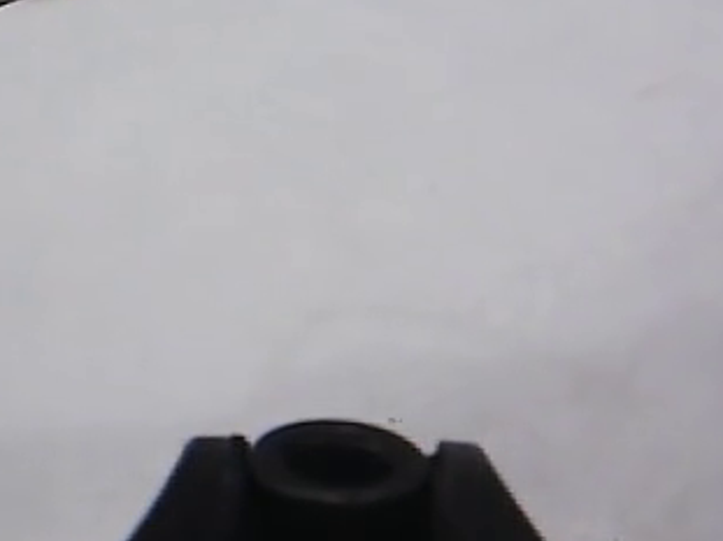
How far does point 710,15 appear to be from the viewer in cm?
52.4

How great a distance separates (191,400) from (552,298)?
13.2 centimetres

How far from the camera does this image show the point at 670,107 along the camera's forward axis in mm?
477

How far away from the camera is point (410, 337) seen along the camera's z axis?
40.3 cm

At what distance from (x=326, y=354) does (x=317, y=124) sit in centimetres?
14.5

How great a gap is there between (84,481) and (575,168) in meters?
0.223

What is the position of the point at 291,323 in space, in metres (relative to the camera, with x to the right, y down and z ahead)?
(-0.026, 0.020, 0.418)

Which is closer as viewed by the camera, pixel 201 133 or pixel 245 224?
pixel 245 224

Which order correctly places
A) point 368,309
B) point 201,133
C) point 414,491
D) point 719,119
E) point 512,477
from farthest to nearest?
point 201,133 > point 719,119 > point 368,309 > point 512,477 > point 414,491

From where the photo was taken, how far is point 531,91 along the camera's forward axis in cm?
50.3

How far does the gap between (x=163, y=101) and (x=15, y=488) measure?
23.0 cm

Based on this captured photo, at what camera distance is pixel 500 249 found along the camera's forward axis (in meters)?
0.428

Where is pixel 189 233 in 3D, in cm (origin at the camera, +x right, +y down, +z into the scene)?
(-7.1, -1.5, 46.7)

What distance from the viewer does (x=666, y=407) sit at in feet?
1.187

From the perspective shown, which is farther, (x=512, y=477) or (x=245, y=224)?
(x=245, y=224)

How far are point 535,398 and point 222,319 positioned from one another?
12.3 cm

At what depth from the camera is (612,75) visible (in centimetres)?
50.1

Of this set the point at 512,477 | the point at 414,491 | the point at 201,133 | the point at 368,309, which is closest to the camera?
the point at 414,491

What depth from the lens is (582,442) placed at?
35.7cm

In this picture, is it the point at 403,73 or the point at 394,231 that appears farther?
the point at 403,73

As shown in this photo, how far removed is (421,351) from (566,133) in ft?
0.437

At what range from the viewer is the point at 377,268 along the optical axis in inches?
17.02

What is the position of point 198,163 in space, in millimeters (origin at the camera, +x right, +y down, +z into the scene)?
(-73, -48, 505)
